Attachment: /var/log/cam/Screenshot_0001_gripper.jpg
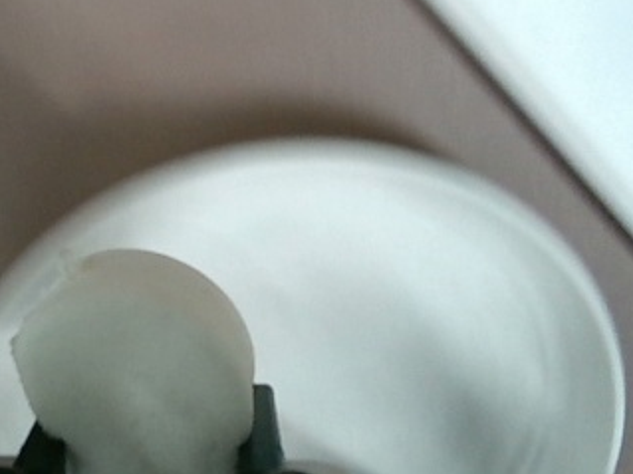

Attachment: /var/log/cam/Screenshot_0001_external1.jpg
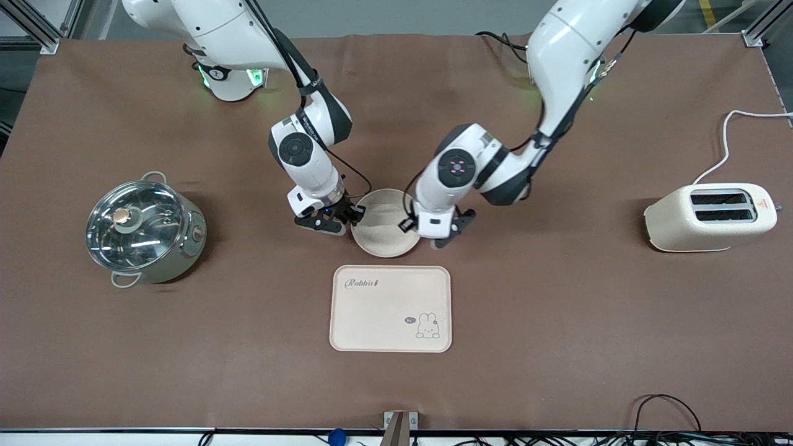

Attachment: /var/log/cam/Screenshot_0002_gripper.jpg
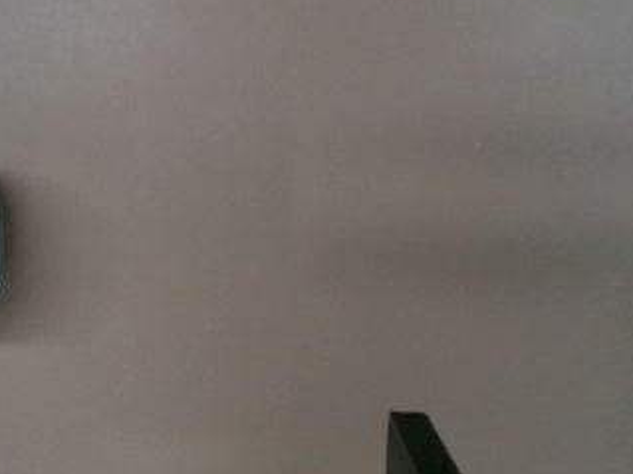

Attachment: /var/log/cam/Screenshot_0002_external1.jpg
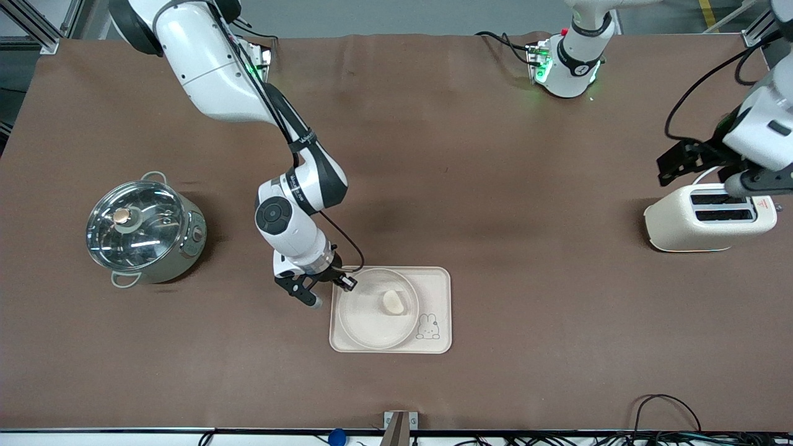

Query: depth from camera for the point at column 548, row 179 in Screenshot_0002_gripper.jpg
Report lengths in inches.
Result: Around 24.1 inches.
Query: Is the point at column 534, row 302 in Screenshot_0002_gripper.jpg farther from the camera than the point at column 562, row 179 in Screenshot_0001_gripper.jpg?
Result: Yes.
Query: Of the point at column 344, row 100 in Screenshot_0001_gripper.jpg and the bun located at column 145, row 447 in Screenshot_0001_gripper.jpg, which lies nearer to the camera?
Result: The bun located at column 145, row 447 in Screenshot_0001_gripper.jpg.
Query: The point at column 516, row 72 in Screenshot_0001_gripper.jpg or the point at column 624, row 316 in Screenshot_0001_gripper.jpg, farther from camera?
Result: The point at column 624, row 316 in Screenshot_0001_gripper.jpg.
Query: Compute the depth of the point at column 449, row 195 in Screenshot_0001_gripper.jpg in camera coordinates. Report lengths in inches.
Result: Around 8.9 inches.
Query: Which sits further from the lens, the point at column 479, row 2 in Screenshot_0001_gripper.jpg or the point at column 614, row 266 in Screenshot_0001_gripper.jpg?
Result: The point at column 614, row 266 in Screenshot_0001_gripper.jpg.
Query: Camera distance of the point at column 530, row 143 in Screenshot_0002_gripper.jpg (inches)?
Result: Around 23.8 inches.
